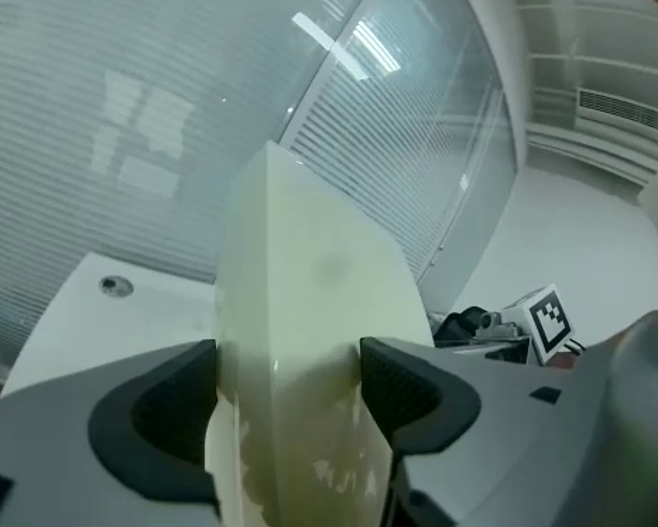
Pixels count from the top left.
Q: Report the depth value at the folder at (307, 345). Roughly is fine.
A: About 0.08 m.
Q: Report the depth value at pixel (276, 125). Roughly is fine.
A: About 0.43 m.
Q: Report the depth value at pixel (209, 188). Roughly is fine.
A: About 0.42 m.
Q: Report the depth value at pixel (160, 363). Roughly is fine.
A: About 0.05 m.
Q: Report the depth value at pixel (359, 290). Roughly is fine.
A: About 0.12 m.
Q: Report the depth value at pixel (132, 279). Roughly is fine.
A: About 0.32 m.
